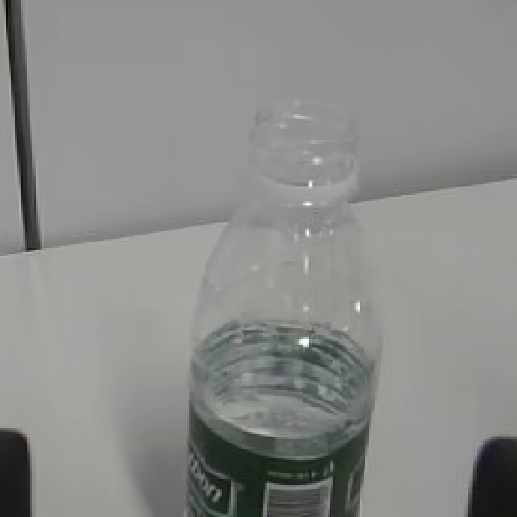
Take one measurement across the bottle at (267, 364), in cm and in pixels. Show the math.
Physical size ≈ 5.7 cm
Opposite edges: (192, 360), (377, 371)
Apparent size = √((377 − 192)² + (371 − 360)²) = 185 px
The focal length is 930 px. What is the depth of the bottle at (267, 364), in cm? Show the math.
Distance = focal length × physical size ÷ apparent size = 930 × 5.7 ÷ 185 = 28.7 cm
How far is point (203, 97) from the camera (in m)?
0.535
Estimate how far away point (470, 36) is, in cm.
58.8
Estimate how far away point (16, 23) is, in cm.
47.7
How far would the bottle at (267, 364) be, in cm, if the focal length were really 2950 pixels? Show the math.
Distance = focal length × physical size ÷ apparent size = 2950 × 5.7 ÷ 185 = 90.9 cm
